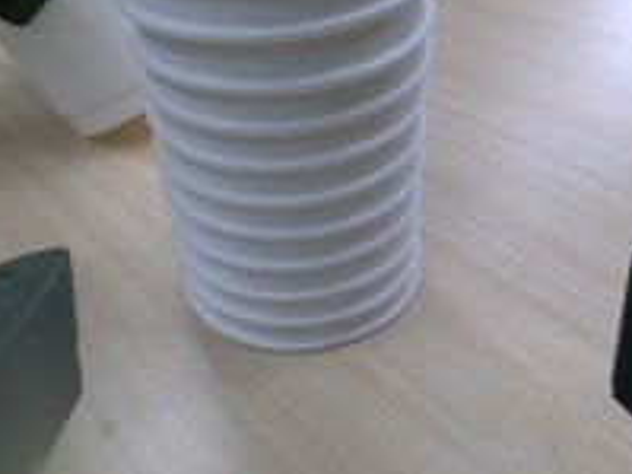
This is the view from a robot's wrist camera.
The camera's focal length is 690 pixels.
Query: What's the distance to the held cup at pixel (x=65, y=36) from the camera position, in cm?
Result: 30 centimeters
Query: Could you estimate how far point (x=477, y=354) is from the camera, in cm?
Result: 22 centimeters
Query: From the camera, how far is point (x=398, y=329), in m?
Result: 0.23 meters
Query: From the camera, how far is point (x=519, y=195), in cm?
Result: 29 centimeters
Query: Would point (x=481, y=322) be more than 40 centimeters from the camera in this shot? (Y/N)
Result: N
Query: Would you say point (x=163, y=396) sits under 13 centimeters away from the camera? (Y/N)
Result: N
